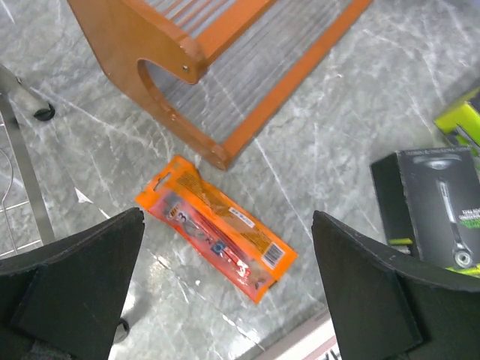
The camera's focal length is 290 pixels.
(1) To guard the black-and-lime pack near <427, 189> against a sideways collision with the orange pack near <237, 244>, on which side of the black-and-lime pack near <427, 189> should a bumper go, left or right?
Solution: left
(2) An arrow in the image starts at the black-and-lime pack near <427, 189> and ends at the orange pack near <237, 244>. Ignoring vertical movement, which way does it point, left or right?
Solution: left
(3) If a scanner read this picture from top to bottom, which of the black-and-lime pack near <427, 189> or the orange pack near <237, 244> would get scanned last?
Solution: the orange pack
